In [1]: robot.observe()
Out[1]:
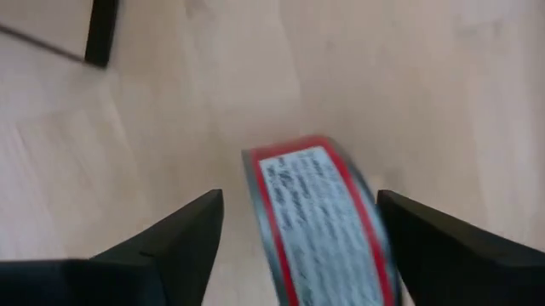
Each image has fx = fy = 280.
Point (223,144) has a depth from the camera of 145 mm.
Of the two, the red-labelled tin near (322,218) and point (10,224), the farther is point (10,224).
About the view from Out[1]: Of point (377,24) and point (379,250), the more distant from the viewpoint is point (377,24).
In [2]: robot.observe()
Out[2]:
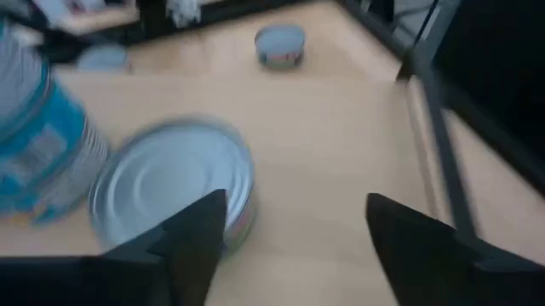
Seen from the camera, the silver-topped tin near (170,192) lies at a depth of 136 mm.
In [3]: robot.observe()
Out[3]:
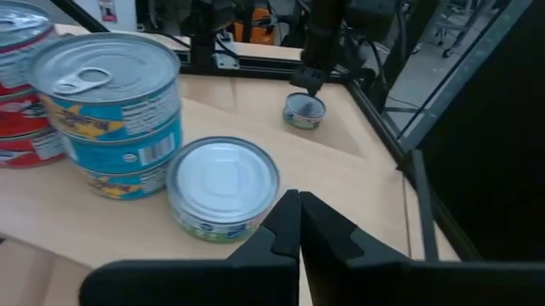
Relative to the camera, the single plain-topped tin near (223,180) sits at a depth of 209 mm.
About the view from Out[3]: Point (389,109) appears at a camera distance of 2241 mm.
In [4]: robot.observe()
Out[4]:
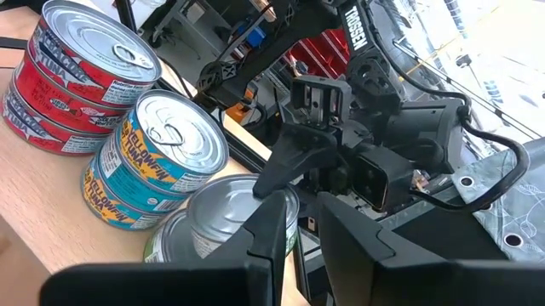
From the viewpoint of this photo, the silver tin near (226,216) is 206 mm away.
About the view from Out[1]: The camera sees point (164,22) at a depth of 135 mm.
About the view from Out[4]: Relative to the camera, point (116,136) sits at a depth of 203 mm.
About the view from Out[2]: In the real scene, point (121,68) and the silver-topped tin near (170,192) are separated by 401 mm, point to point.
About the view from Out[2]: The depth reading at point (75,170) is 160 mm.
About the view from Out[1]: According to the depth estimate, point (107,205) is 141 mm from the camera.
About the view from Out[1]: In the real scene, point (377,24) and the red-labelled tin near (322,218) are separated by 121 mm, point to point.
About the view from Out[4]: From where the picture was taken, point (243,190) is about 227 mm away.
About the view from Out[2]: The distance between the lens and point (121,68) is 446 mm.
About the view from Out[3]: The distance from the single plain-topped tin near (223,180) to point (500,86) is 1344 mm.
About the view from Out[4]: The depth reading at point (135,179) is 199 mm.
